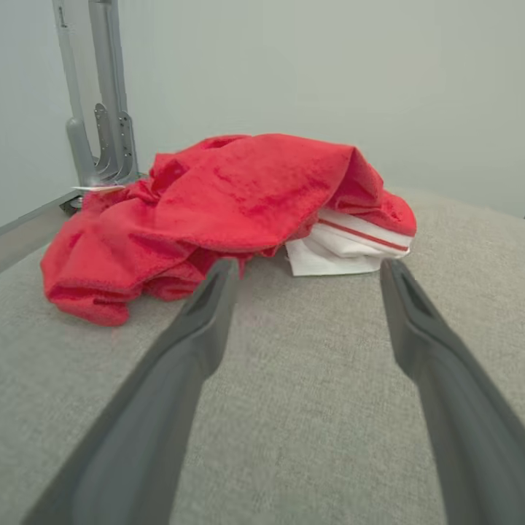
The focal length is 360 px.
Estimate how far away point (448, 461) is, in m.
0.07
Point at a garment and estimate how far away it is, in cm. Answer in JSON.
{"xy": [225, 190], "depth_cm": 24.7}
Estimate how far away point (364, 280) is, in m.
0.28
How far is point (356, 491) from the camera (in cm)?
16.6
